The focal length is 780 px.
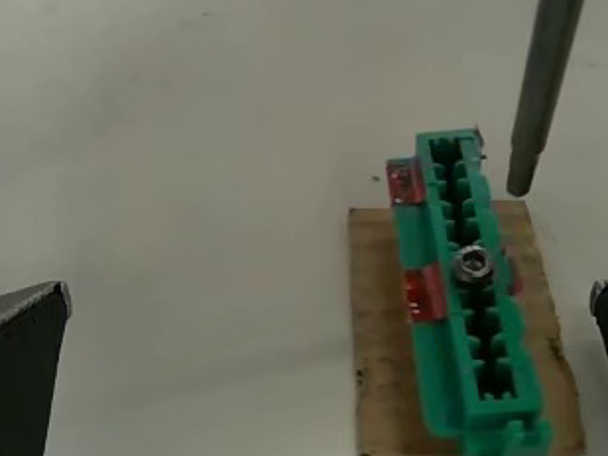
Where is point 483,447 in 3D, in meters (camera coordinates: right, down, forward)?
(0.019, 0.023, 0.083)

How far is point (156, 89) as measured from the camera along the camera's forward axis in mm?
136

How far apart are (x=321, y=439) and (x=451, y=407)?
0.061 ft

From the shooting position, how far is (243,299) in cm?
10.9

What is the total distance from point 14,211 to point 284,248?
0.143 ft

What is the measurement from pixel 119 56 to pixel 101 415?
0.236ft

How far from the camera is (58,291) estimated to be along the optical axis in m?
0.093

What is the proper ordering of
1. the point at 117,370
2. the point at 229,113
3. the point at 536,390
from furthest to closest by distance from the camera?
the point at 229,113 > the point at 117,370 > the point at 536,390

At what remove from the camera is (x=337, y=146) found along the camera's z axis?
0.125 m

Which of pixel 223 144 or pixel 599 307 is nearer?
pixel 599 307

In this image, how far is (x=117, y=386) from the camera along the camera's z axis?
101 millimetres

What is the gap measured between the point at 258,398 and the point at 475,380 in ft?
0.097

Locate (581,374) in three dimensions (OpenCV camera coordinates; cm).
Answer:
(3.5, 1.9, 10.0)

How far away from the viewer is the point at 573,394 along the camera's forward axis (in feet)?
0.314

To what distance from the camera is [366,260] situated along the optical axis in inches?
4.31

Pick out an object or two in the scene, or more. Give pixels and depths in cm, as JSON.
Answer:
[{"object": "brown card square", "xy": [384, 378], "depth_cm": 9.7}, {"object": "small green block", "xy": [477, 307], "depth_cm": 9.3}]

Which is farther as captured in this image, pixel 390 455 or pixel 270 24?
pixel 270 24

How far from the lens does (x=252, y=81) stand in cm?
13.6
